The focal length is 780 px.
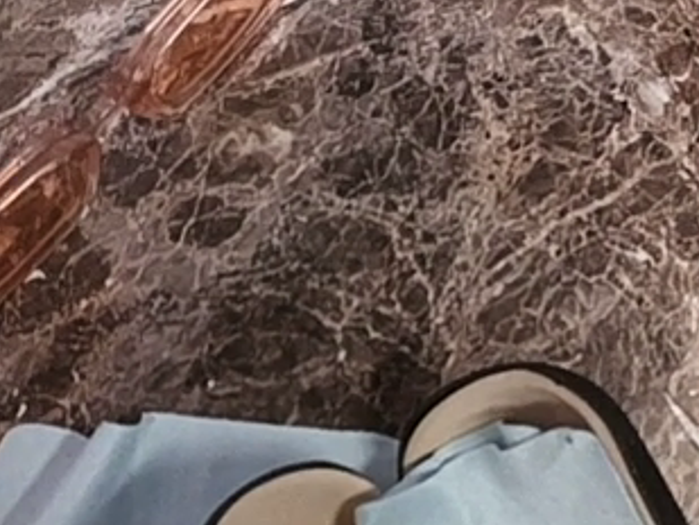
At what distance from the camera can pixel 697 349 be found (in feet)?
0.630

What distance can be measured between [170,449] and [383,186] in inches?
3.38

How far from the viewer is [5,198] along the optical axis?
20.1 cm

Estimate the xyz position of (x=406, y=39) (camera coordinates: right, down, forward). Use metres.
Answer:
(0.016, -0.064, 0.217)

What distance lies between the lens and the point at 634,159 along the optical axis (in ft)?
0.681

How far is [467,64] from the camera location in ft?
0.704

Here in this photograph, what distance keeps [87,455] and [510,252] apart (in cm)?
11.6

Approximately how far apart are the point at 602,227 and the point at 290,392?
3.67 inches

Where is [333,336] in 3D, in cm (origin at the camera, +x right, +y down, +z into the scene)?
(-0.4, 1.8, 19.1)

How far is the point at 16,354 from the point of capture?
189 mm

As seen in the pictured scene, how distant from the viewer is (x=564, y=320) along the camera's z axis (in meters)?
0.194

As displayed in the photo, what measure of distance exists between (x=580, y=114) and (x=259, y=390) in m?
0.116

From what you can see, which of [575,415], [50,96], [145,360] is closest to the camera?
[575,415]

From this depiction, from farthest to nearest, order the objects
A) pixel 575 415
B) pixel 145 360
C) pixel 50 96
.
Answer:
1. pixel 50 96
2. pixel 145 360
3. pixel 575 415

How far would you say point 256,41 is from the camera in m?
0.215

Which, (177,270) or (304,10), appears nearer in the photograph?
(177,270)

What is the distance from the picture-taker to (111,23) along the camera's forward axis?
0.217m

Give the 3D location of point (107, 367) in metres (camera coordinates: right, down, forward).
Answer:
(-0.061, 0.026, 0.188)

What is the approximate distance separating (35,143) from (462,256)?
12.2cm

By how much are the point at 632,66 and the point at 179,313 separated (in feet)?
0.482

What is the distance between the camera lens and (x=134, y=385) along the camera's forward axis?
0.187 metres

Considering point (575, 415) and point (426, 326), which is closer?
point (575, 415)

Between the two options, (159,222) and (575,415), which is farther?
(159,222)
